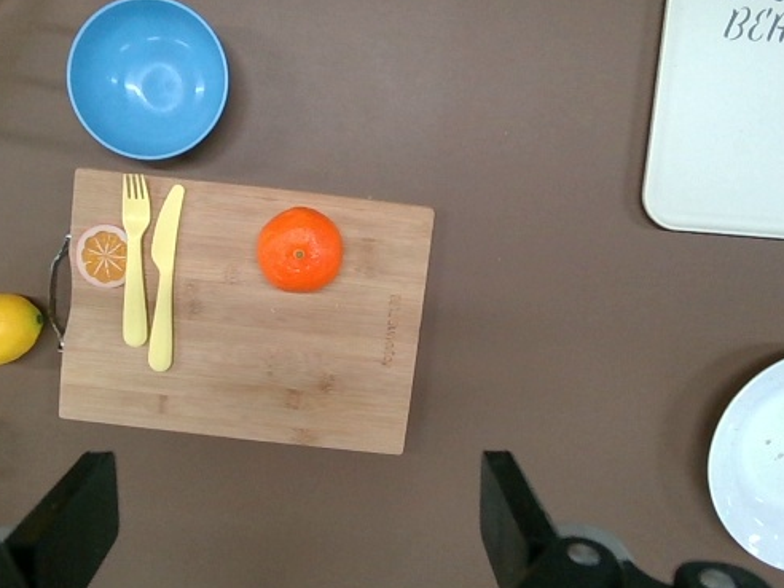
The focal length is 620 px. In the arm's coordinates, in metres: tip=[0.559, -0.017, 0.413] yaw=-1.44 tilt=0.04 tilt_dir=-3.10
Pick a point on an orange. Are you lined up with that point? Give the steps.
Orange: pixel (300, 241)
Where the gripper would land: (329, 251)
Offset right in the picture ~ -0.024 m
Offset up in the picture ~ 0.010 m
Picture right, in the arm's axes = (cos(yaw), sin(yaw)) = (cos(-1.44), sin(-1.44)) = (0.130, -0.991)
Picture up, in the arm's axes = (-sin(yaw), cos(yaw)) = (0.991, 0.130)
Move = offset right * picture right + offset up * picture up = -0.024 * (0.130, -0.991) + 0.010 * (0.991, 0.130) = (0.007, 0.025) m
Goal = tip + move = (0.559, -0.017) + (0.007, 0.025) = (0.566, 0.008) m
Distance to move = sqrt(0.007**2 + 0.025**2) = 0.026 m
Lined up (within 0.02 m)? 0.026 >= 0.02, so no
